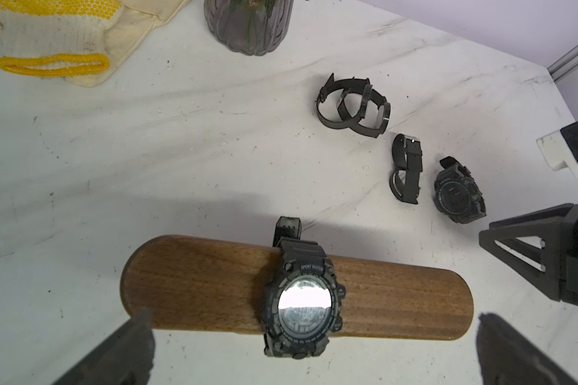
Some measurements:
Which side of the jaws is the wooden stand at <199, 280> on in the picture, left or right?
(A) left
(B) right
(A)
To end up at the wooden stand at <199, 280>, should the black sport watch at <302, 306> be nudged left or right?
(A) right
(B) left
(B)
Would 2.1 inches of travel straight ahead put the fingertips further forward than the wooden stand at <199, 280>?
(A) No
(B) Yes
(A)
